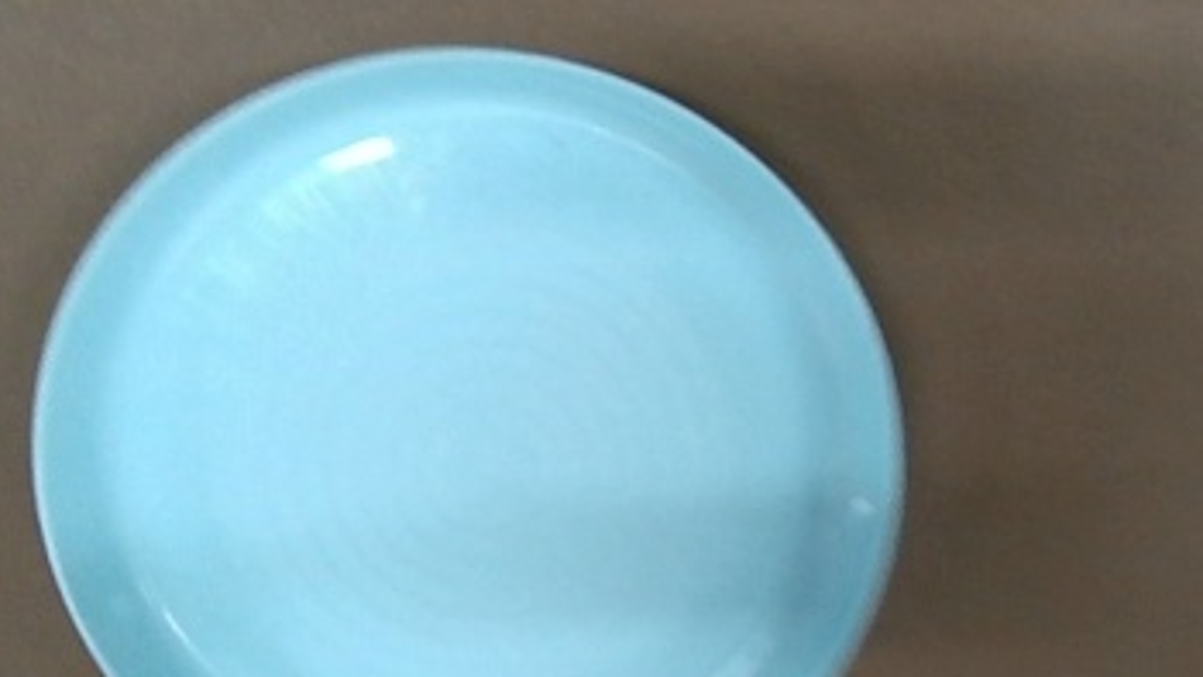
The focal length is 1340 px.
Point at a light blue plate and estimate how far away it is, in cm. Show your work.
Location: (469, 403)
Edges: (36, 458), (898, 458)
Span in pixels = 898 - 36 = 862 px
True span ~ 18.4 cm
Distance = focal length * true span / span in pixels = 1340 * 18.4 / 862 = 28.6 cm
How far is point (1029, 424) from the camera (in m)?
0.33
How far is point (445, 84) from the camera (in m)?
0.27
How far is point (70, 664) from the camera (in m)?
0.31
